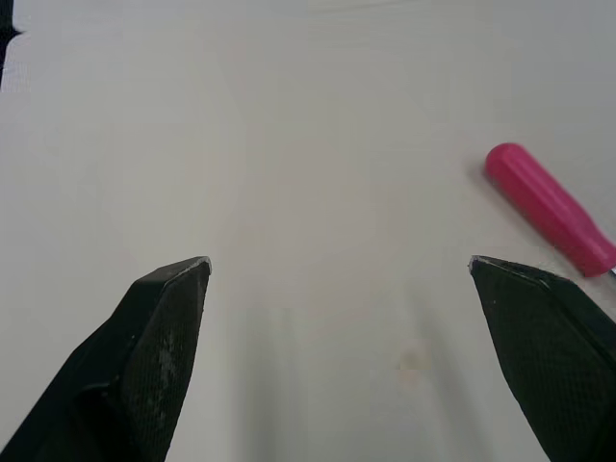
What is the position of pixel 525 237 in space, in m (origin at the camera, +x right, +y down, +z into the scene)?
(0.119, 0.003, 0.207)

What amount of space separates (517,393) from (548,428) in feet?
0.033

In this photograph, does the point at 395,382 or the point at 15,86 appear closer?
the point at 395,382

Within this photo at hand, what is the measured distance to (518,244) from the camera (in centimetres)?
20.5

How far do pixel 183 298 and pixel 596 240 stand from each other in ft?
0.686

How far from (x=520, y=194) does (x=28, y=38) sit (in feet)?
1.106

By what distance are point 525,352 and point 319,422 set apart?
0.350 feet

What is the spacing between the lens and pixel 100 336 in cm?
6.1

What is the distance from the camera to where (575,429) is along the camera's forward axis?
6.3 centimetres

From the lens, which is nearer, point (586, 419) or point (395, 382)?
point (586, 419)

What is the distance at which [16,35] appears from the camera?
266 mm

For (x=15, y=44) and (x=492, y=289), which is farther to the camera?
(x=15, y=44)

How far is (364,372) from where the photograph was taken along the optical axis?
167 millimetres

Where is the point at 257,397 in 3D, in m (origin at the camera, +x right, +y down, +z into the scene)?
(-0.022, 0.071, 0.161)

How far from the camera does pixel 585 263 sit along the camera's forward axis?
197mm

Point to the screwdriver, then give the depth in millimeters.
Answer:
(549, 208), 200 millimeters

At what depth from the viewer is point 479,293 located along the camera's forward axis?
9.7 cm

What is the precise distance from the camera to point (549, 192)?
20.1 cm
